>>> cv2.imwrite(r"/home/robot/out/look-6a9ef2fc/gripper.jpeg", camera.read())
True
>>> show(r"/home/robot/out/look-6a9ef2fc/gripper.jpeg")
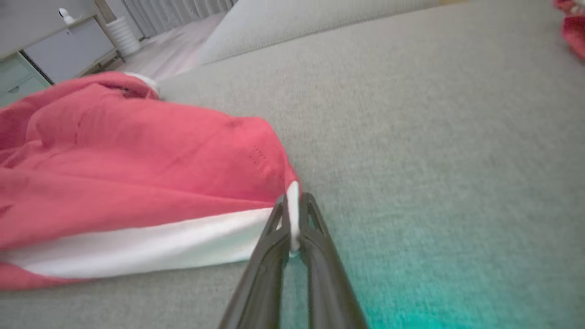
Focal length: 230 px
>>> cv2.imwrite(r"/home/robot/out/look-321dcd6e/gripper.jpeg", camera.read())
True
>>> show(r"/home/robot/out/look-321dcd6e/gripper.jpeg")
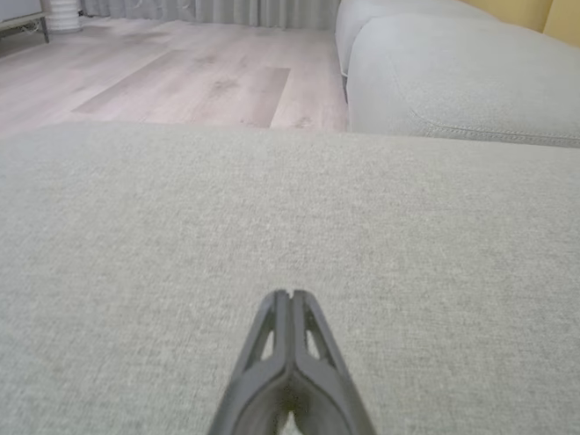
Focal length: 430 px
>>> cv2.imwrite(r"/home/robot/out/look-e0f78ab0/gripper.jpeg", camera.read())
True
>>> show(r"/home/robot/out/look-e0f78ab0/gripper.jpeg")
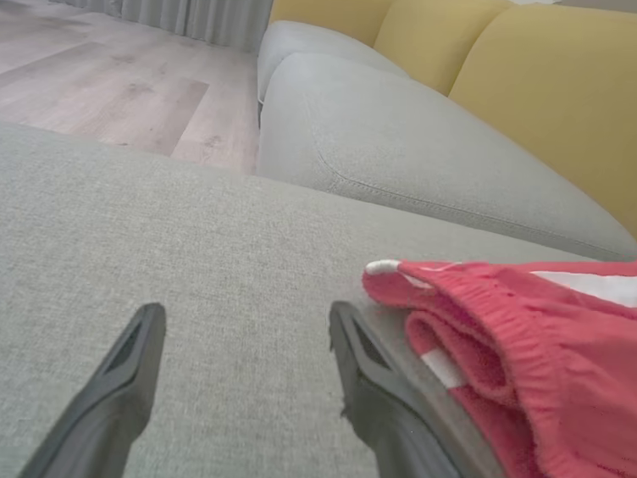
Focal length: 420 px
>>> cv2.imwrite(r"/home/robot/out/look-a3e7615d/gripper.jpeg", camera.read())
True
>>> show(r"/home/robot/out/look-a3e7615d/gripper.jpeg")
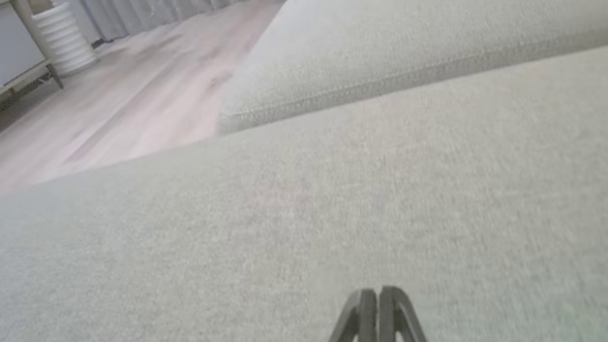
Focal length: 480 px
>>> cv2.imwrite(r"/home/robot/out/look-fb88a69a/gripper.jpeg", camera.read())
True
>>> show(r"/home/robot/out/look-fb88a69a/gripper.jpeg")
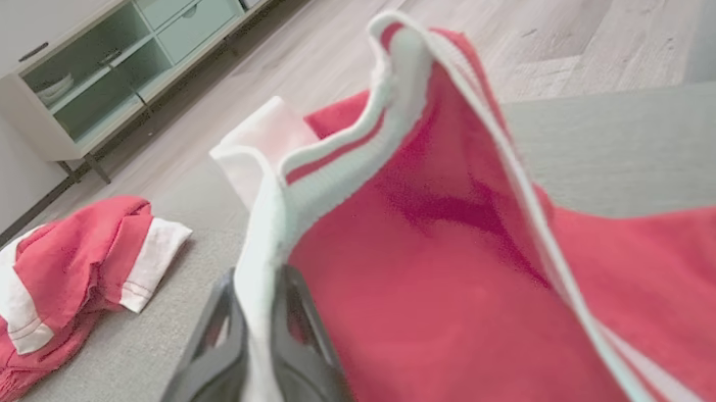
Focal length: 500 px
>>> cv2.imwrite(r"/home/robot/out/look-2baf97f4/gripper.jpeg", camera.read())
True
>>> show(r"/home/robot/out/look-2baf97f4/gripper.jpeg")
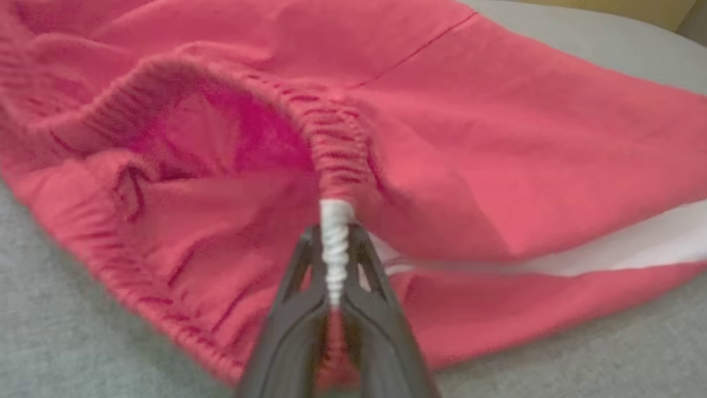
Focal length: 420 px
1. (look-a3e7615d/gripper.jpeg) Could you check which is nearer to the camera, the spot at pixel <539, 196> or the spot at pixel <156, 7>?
the spot at pixel <539, 196>
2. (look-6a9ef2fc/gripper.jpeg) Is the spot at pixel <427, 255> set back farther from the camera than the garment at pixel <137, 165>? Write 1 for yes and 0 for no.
0
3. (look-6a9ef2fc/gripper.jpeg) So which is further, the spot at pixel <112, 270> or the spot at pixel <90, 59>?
the spot at pixel <90, 59>
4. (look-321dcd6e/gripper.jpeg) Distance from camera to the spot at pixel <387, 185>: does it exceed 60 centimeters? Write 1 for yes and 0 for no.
0
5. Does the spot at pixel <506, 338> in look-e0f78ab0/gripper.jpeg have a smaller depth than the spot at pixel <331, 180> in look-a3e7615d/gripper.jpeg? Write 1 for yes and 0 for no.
1
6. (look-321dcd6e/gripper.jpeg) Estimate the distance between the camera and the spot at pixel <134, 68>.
about 218.0 centimeters
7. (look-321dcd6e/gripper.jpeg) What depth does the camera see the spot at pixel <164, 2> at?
about 348.5 centimeters
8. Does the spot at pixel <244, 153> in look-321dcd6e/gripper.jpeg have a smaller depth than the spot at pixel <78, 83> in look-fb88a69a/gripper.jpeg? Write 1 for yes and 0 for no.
1
